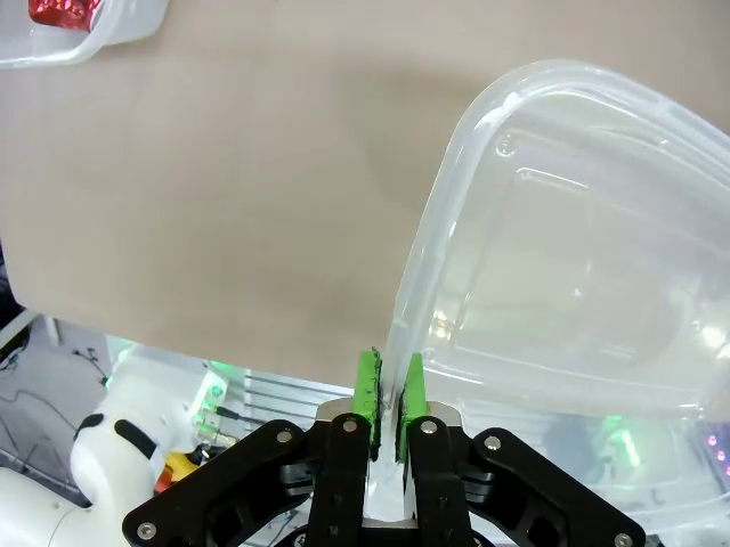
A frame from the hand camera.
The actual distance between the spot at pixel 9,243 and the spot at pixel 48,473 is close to three hundred five centimetres.
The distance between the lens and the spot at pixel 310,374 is thirty-nine centimetres.
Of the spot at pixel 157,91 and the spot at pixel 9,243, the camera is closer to the spot at pixel 157,91.
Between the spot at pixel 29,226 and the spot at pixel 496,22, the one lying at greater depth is the spot at pixel 29,226.
